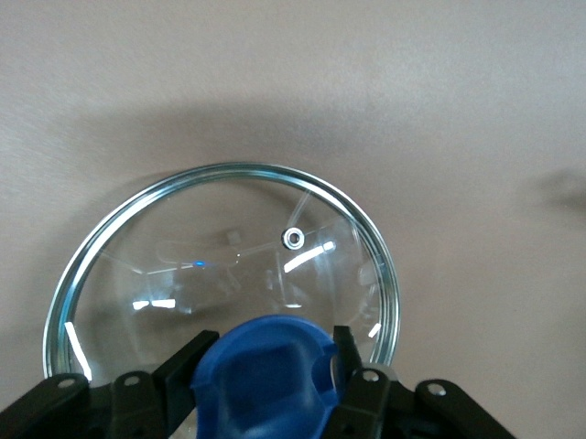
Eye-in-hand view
What's the difference between how far point column 236, row 133 is and how far point column 175, row 249 is from the camera (inches)? Return JSON.
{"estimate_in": 1.1}
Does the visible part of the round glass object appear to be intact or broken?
The visible part of the glass object appears to be intact.
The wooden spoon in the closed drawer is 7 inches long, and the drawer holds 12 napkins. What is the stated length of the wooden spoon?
7 inches
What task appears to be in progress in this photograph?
The gripper appears to be handling, or preparing to handle, a round glass lid.
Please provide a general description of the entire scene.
A round, transparent glass lid with a shiny metallic rim and a small ringed vent is seen against a plain beige-grey surface. A rounded blue object and black gripper parts occupy the lower edge of the view. Bright reflections appear on the glass, and soft shadows fall across the surface.
how far is it point column 569, row 356 to point column 283, row 214
Give it in inches. Return JSON.
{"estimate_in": 13.6}
